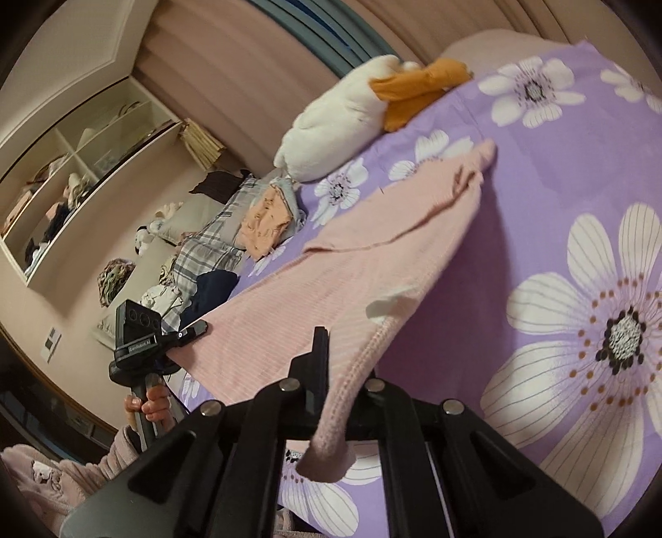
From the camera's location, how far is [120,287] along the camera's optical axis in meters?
1.10

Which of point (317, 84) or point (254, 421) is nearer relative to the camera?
point (254, 421)

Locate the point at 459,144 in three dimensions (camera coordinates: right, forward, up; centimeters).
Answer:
(25.6, 42.1, 25.6)

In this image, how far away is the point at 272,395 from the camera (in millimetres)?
77

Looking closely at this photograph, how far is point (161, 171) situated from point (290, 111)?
110.8cm

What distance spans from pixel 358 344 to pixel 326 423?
0.04 metres

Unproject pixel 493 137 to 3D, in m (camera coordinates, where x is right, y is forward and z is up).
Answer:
(0.294, 0.346, 0.243)

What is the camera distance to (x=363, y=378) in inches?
3.42

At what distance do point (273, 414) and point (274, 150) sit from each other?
1849 millimetres

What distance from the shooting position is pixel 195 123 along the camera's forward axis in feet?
4.78

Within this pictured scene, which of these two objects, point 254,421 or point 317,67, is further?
point 317,67

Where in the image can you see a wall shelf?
(78, 182)

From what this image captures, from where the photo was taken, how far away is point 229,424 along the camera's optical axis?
0.215ft

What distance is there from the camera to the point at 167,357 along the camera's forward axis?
282 mm

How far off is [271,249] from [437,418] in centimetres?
84.8

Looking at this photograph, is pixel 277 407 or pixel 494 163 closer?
pixel 277 407

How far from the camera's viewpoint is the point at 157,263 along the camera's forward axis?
1263 millimetres

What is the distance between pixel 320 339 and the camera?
0.12 meters
